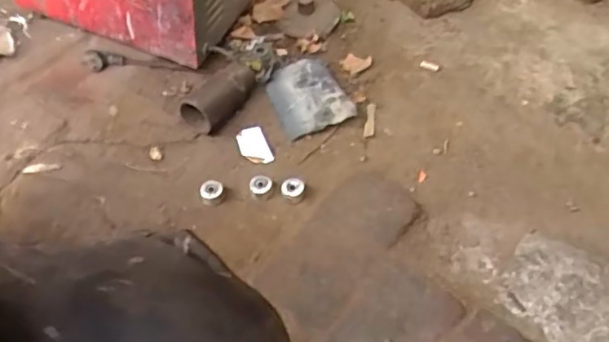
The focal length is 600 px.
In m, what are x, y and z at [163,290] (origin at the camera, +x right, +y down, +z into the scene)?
(-0.068, 0.058, 0.298)

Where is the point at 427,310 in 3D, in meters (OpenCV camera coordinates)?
(0.148, 0.167, 0.726)

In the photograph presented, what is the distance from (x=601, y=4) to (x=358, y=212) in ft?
1.895

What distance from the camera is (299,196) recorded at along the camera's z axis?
842mm

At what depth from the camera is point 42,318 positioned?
0.281 meters

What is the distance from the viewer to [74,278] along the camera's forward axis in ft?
1.010

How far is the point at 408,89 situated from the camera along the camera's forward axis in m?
0.952

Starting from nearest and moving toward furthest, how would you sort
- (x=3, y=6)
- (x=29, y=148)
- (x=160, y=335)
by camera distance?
(x=160, y=335)
(x=29, y=148)
(x=3, y=6)

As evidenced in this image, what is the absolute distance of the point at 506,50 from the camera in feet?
3.104

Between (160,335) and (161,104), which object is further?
(161,104)

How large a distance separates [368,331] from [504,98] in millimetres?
427

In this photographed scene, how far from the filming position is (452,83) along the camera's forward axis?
0.940 m

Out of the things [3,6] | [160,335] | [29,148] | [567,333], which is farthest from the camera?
[3,6]

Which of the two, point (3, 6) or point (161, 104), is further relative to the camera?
point (3, 6)

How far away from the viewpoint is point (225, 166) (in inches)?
34.13

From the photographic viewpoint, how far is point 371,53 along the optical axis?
1.027 m

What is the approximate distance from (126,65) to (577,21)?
0.745m

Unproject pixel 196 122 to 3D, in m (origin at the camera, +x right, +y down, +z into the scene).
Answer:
(-0.162, -0.073, 0.911)

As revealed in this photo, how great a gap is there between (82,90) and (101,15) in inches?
4.74

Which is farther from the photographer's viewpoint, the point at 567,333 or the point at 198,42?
the point at 198,42

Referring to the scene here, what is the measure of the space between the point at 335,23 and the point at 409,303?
515 mm

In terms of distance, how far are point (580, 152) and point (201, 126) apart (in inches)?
22.19

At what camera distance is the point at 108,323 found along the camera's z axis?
278 mm
